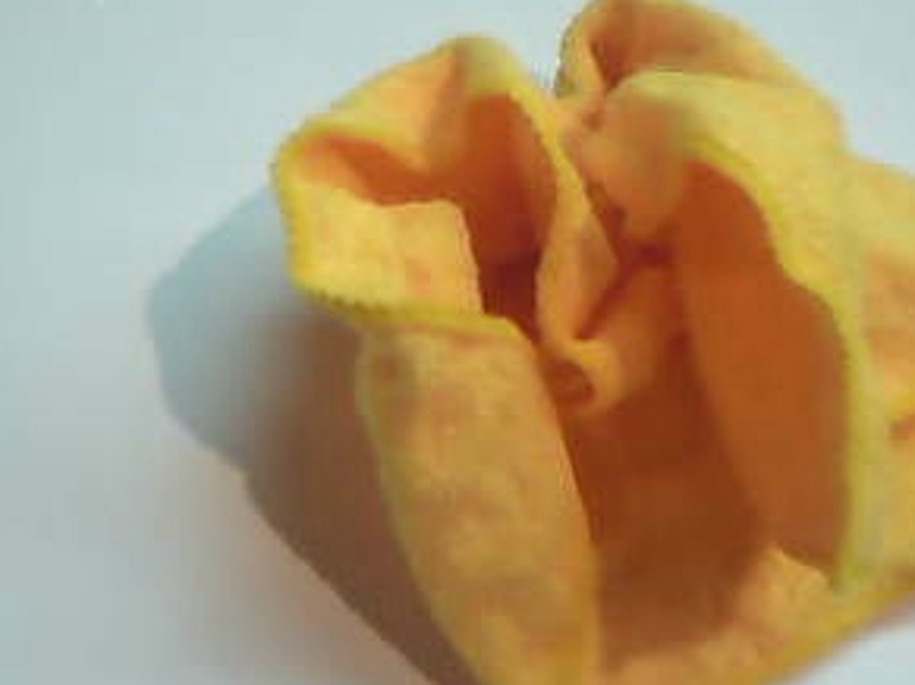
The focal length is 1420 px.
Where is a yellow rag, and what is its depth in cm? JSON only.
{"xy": [715, 378], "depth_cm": 28.1}
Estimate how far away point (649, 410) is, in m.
0.30
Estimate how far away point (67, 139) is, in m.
0.33
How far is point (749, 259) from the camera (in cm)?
25.3
